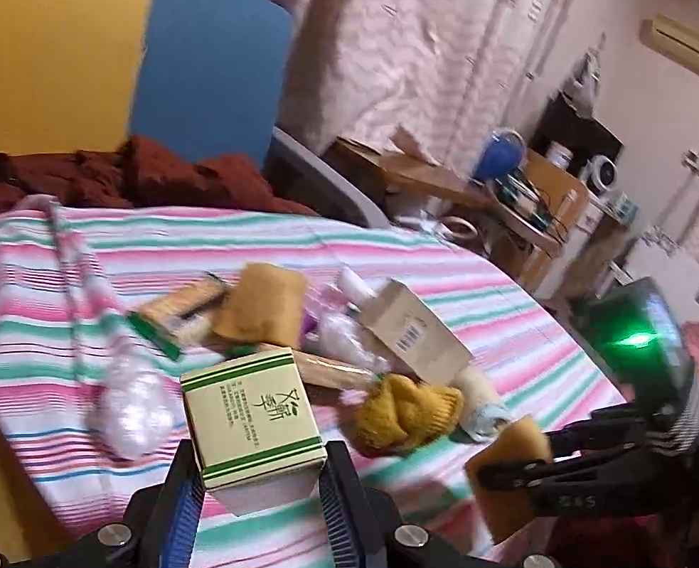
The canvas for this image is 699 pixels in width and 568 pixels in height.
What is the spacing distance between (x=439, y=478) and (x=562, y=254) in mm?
2173

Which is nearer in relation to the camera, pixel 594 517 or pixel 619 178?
pixel 594 517

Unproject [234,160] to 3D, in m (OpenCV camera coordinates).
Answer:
(-0.160, -0.182, 0.602)

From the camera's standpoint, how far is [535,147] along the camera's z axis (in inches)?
88.42

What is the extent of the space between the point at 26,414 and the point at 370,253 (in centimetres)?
49.6

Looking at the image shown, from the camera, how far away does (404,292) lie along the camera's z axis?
0.37 m

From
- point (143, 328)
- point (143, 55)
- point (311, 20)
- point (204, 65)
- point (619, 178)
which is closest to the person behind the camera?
point (143, 328)

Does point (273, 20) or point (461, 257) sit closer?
point (461, 257)

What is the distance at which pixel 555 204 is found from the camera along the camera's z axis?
6.718 ft

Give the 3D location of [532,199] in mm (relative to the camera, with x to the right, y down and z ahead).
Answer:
(836, -391, 1834)

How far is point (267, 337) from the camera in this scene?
32.4cm

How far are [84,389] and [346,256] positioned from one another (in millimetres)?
400

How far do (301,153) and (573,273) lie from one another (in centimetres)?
224.3

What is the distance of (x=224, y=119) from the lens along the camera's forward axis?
3.193ft

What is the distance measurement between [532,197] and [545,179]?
14.35 inches

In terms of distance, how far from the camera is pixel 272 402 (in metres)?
0.10

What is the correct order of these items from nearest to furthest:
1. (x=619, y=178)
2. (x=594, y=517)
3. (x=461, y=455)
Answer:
(x=594, y=517)
(x=461, y=455)
(x=619, y=178)

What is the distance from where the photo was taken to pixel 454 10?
1241 millimetres

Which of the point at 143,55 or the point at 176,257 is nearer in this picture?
the point at 176,257

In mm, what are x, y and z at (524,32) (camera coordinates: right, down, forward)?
(783, -1058, 1523)

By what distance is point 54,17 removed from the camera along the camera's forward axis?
63.3 cm

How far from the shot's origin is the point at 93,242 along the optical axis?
1.258ft

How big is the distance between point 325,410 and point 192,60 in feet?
2.88
